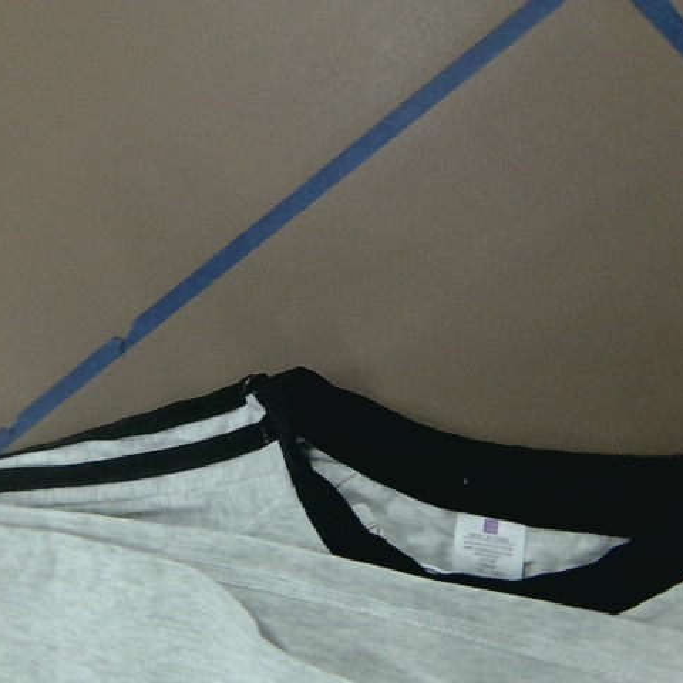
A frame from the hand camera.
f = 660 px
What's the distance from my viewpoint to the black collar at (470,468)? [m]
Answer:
0.26
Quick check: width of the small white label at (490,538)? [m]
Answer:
0.03
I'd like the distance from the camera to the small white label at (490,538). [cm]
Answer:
25
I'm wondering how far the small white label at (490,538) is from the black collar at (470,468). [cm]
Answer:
3
